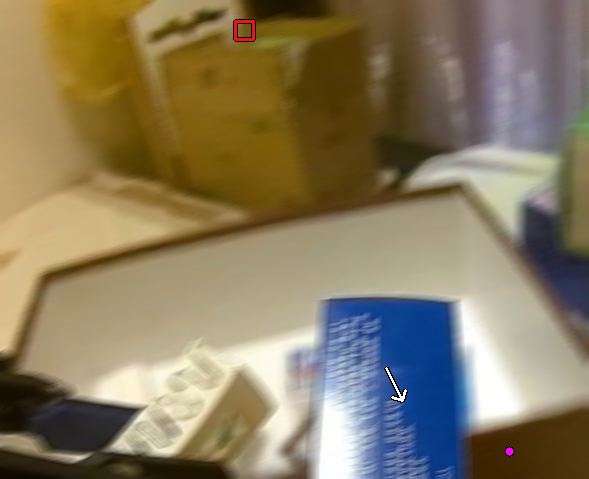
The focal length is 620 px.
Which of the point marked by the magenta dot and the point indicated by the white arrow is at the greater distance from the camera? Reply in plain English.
For the point marked by the magenta dot versus the point indicated by the white arrow, the deeper object is the point marked by the magenta dot.

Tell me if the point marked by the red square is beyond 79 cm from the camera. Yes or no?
Yes

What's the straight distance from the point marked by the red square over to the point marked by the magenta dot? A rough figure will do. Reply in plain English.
Measured in 3D, the distance from the point marked by the red square to the point marked by the magenta dot is 141 cm.

